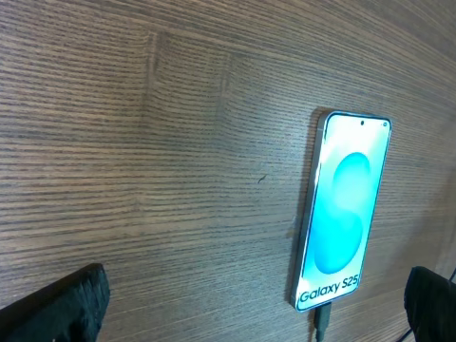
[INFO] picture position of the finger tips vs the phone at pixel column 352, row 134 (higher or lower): lower
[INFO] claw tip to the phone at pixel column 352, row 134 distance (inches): 6
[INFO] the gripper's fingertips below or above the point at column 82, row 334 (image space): above
